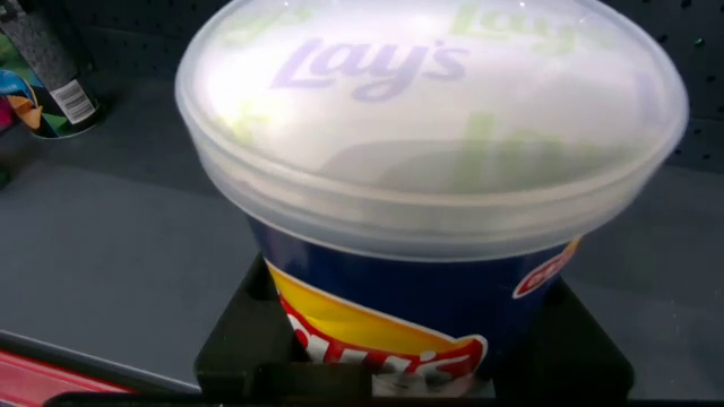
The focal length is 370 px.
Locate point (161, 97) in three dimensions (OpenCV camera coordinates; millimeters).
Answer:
(-212, -114, 387)

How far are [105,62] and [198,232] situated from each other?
280 mm

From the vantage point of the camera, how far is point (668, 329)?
9.35 inches

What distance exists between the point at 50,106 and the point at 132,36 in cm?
11.3

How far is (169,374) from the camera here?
19.9 cm

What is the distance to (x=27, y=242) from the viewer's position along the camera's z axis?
10.03 inches

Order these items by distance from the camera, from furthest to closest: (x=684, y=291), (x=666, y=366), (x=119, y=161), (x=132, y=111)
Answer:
(x=132, y=111), (x=119, y=161), (x=684, y=291), (x=666, y=366)

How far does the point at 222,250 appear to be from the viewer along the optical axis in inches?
10.15

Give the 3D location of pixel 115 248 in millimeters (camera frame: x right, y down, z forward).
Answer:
(-171, 29, 255)

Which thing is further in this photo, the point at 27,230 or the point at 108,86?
the point at 108,86

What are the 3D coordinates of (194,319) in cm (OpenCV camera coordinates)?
(-10.1, 6.9, 22.2)

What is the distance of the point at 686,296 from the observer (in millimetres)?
255

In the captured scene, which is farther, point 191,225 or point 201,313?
point 191,225

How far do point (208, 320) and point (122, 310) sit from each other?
0.05 meters

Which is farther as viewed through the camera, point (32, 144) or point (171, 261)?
point (32, 144)

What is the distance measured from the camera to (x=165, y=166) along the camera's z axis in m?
0.31

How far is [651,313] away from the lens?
24.5cm

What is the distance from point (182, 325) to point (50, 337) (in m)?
0.07

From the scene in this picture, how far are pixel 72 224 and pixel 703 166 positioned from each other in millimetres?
532

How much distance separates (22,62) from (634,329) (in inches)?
18.79

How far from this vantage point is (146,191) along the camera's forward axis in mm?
293

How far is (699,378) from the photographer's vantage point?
0.22 meters

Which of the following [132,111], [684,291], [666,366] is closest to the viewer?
[666,366]
